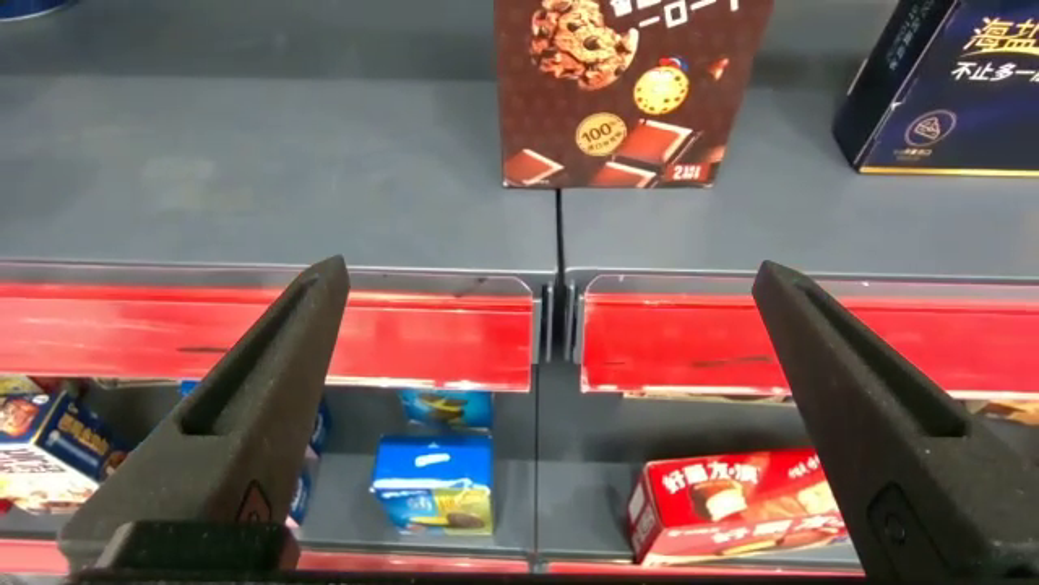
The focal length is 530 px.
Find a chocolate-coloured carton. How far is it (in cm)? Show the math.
Pixel: (625, 70)
Edges: (500, 94), (741, 94)
Size in the image = 741 − 500 = 241 px
Real size ≈ 9.2 cm
Distance = focal length × real size ÷ size in the image = 530 × 9.2 ÷ 241 = 20.2 cm
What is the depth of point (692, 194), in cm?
23.3
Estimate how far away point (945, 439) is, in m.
0.078
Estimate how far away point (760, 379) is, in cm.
21.3
